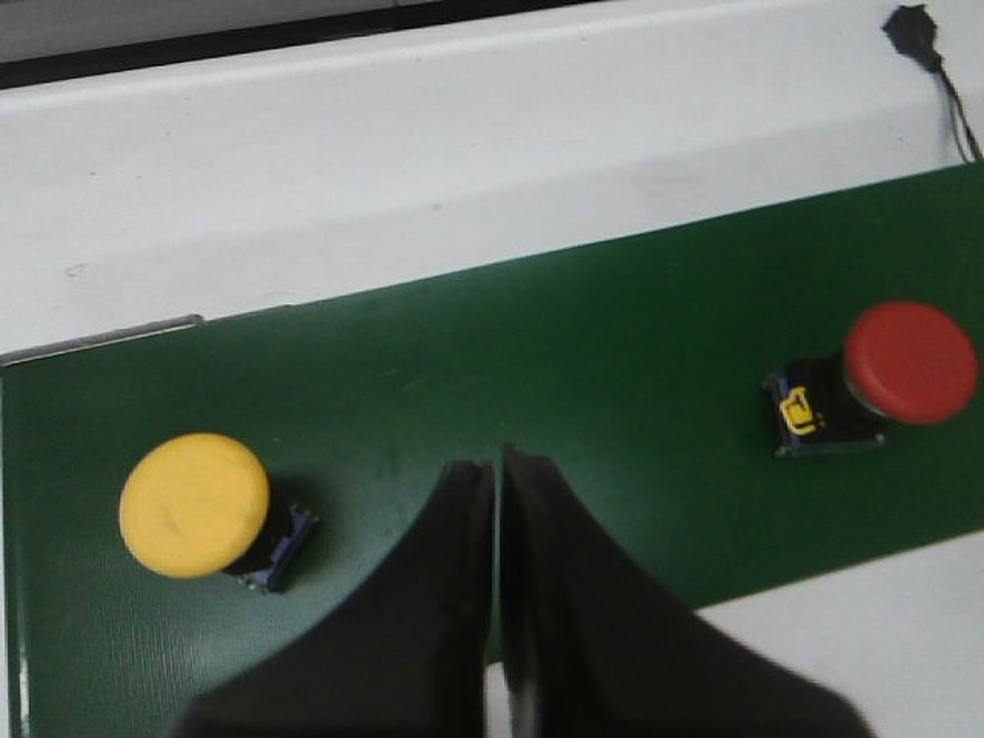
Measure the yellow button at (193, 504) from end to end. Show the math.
Real size ≈ 3.9 cm
Opposite edges: (145, 457), (242, 553)
Size in pixels = sqrt((242 - 145)^2 + (553 - 457)^2) = 136 px
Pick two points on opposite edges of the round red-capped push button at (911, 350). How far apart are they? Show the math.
Real size ≈ 3.8 cm
Opposite edges: (911, 302), (911, 422)
Size in pixels = 422 - 302 = 120 px
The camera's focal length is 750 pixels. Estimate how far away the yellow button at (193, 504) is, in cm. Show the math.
Depth = focal length * real size / size in pixels = 750 * 3.9 / 136 = 21.5 cm
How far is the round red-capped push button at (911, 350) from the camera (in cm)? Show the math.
Depth = focal length * real size / size in pixels = 750 * 3.8 / 120 = 23.8 cm
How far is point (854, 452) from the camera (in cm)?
28.4
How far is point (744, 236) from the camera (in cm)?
31.6
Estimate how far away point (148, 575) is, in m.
0.262
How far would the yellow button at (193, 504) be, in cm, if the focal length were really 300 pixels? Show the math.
Depth = focal length * real size / size in pixels = 300 * 3.9 / 136 = 8.6 cm
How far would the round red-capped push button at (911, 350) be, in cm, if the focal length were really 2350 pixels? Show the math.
Depth = focal length * real size / size in pixels = 2350 * 3.8 / 120 = 74.4 cm
